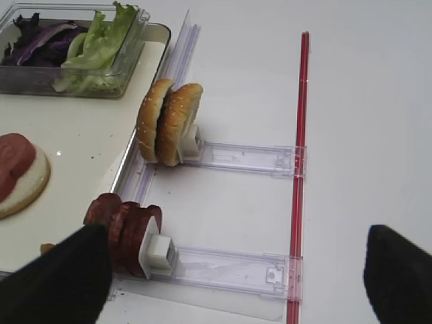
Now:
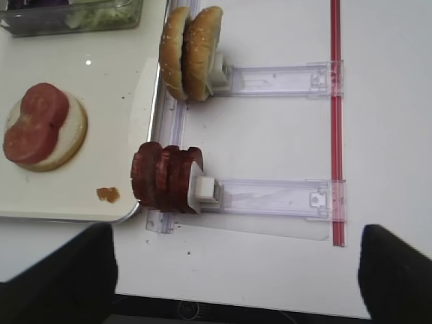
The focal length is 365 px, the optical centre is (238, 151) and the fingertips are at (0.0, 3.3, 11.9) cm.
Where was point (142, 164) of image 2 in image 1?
[98, 212]
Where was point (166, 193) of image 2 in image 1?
[117, 248]
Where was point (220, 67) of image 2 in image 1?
[194, 137]
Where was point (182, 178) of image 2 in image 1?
[137, 232]
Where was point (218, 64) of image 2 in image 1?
[192, 133]
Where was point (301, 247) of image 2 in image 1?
out of view
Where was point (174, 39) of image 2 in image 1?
[155, 101]
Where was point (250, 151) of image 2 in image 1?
[212, 220]
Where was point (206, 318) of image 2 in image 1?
out of view
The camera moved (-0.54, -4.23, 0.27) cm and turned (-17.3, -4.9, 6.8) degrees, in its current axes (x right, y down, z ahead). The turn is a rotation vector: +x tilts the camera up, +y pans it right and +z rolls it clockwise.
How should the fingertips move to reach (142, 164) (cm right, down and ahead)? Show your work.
In image 1: (98, 212)
Lens distortion: small
Corrected for the turn = (98, 212) rotated by (17.3, 4.9, -6.8) degrees = (136, 115)
Parallax in y = 115 − 164 = -49 px
Pixels from centre = 115 − 151 = -36 px
Depth = (focal length × move down − pixels from centre × move ahead) ÷ parallax = (365 × (-4.23) − (-36) × 0.27) ÷ (-49) = (-1543.95 − (-9.72)) ÷ (-49) = -1534.23 ÷ (-49) = 31.3 cm
Right of the camera = (x − centre x) × depth ÷ focal length = (142 − 238) × 31.3 ÷ 365 = -8.2 cm
Down from the camera = (y − centre y) × depth ÷ focal length = (164 − 151) × 31.3 ÷ 365 = 1.1 cm
From the fingertips = (right, down, depth) − fingertips = (-8.2, 1.1, 31.3) − (0.0, 3.3, 11.9) = (-8.2, -2.2, 19.4) cm
Between the fingers? no
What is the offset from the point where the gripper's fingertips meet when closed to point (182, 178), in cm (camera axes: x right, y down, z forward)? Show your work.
In image 1: (137, 232)
Lens distortion: small
Corrected for the turn = (137, 232) rotated by (17.3, 4.9, -6.8) degrees = (175, 129)
Parallax in y = 129 − 178 = -49 px
Pixels from centre = 129 − 151 = -22 px
Depth = (focal length × move down − pixels from centre × move ahead) ÷ parallax = (365 × (-4.23) − (-22) × 0.27) ÷ (-49) = (-1543.95 − (-5.94)) ÷ (-49) = -1538.01 ÷ (-49) = 31.4 cm
Right of the camera = (x − centre x) × depth ÷ focal length = (182 − 238) × 31.4 ÷ 365 = -4.8 cm
Down from the camera = (y − centre y) × depth ÷ focal length = (178 − 151) × 31.4 ÷ 365 = 2.3 cm
From the fingertips = (right, down, depth) − fingertips = (-4.8, 2.3, 31.4) − (0.0, 3.3, 11.9) = (-4.8, -1.0, 19.5) cm
Between the fingers? no
